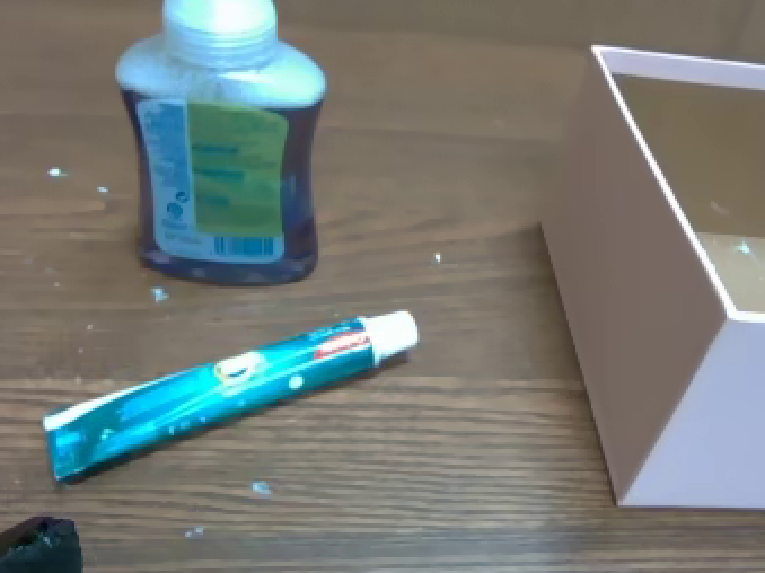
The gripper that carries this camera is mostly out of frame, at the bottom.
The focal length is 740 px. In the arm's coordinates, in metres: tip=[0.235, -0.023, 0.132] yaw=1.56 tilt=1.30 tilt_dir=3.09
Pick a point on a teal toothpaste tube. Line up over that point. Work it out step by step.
Teal toothpaste tube: at (154, 413)
Going straight down, the gripper lands: below the image
Gap right in the image ~ -0.079 m
Gap up in the image ~ 0.124 m
Image right, in the arm's axes = (cos(yaw), sin(yaw)) = (cos(1.56), sin(1.56)) = (0.011, 1.000)
Image up, in the arm's axes = (-sin(yaw), cos(yaw)) = (-1.000, 0.011)
Move = gap right * image right + gap up * image up = -0.079 * (0.011, 1.000) + 0.124 * (-1.000, 0.011) = (-0.125, -0.078) m
Target = tip + move = (0.235, -0.023) + (-0.125, -0.078) = (0.110, -0.101) m
Distance to move = sqrt((-0.125)**2 + (-0.078)**2) = 0.147 m
Lined up before the move (within 0.02 m)? 0.147 >= 0.02, so no
